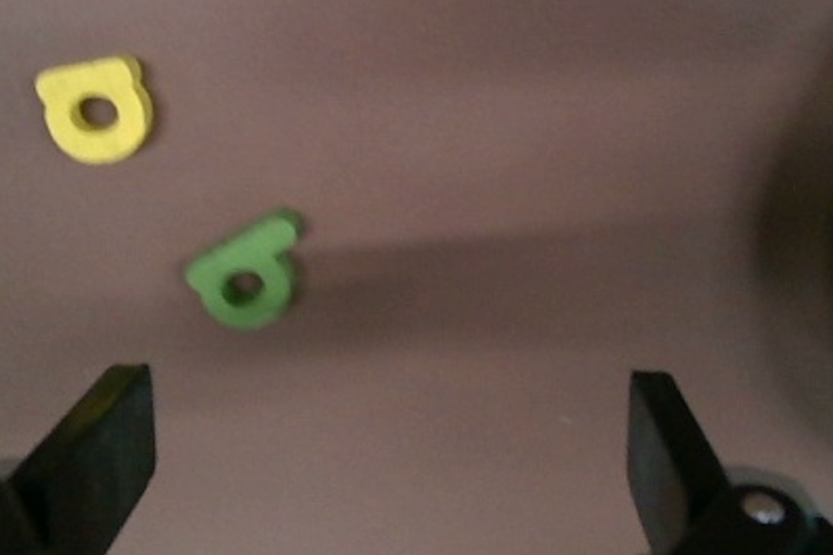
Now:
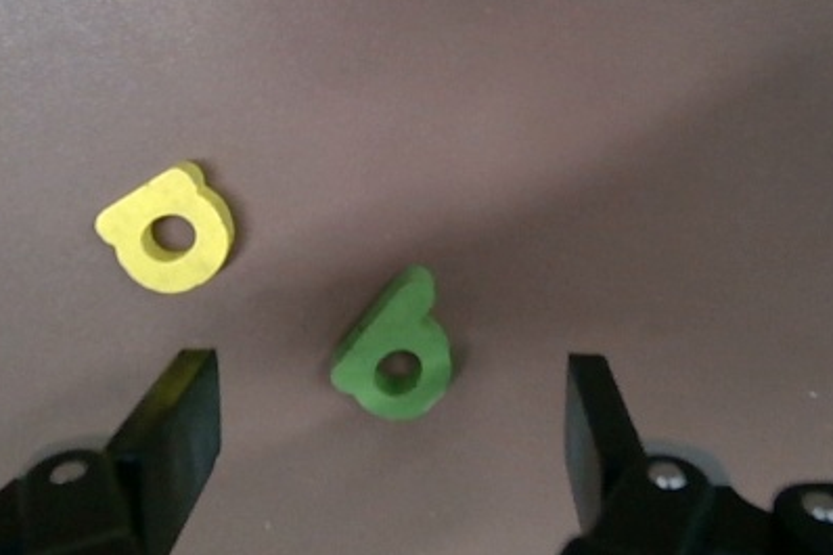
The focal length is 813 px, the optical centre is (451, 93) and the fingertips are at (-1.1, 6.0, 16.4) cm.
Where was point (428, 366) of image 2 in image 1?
[269, 292]
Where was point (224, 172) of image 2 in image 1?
[160, 78]
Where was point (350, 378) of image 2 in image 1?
[201, 279]
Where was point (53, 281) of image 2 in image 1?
out of view
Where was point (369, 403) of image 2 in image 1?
[209, 304]
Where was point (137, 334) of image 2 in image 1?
[40, 183]
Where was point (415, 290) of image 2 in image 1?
[280, 227]
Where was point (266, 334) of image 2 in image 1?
[147, 219]
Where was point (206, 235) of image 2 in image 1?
[126, 124]
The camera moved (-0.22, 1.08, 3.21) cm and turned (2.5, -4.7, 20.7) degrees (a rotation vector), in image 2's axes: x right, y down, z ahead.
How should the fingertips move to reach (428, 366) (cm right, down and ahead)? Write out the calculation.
In image 1: (269, 292)
Lens distortion: small
Corrected for the turn = (269, 292) rotated by (-2.5, 4.7, -20.7) degrees = (423, 367)
Disparity in x = 423 − 428 = -5 px, too small to triangulate
Estimated depth ≈ 18.4 cm
Right of the camera = (x − centre x) × depth ÷ focal length = (428 − 451) × 18.4 ÷ 813 = -0.5 cm
Down from the camera = (y − centre y) × depth ÷ focal length = (366 − 93) × 18.4 ÷ 813 = 6.2 cm
Offset = (right, down, depth) − fingertips = (-0.5, 6.2, 18.4) − (-1.1, 6.0, 16.4) = (0.6, 0.2, 2.0) cm
Between the fingers? no
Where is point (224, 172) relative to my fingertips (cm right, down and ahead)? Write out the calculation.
In image 1: (160, 78)
Lens distortion: small
Corrected for the turn = (160, 78) rotated by (-2.5, 4.7, -20.7) degrees = (251, 202)
Disparity in y = 202 − 172 = 30 px
Pixels from centre = 202 − 93 = 109 px
Depth = (focal length × move down − pixels from centre × move ahead) ÷ disparity = (813 × 1.08 − 109 × 3.21) ÷ 30 = (878.04 − 349.89) ÷ 30 = 528.15 ÷ 30 = 17.6 cm
Right of the camera = (x − centre x) × depth ÷ focal length = (224 − 451) × 17.6 ÷ 813 = -4.9 cm
Down from the camera = (y − centre y) × depth ÷ focal length = (172 − 93) × 17.6 ÷ 813 = 1.7 cm
Offset = (right, down, depth) − fingertips = (-4.9, 1.7, 17.6) − (-1.1, 6.0, 16.4) = (-3.8, -4.3, 1.2) cm
Between the fingers? no
